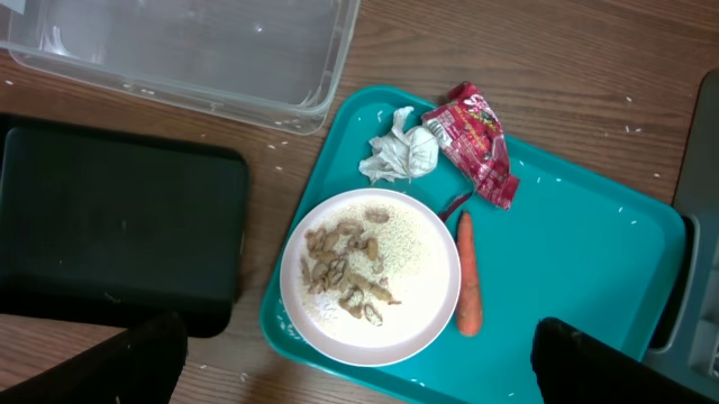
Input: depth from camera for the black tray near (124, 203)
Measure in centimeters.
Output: 37.5 centimeters or so.
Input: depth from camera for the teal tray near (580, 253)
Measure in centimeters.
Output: 40.6 centimeters or so.
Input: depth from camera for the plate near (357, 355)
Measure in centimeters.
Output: 38.5 centimeters or so.
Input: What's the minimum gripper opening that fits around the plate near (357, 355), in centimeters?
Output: The plate near (357, 355): about 18.5 centimeters.
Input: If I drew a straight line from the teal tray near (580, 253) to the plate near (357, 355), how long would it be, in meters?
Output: Just about 0.271 meters.
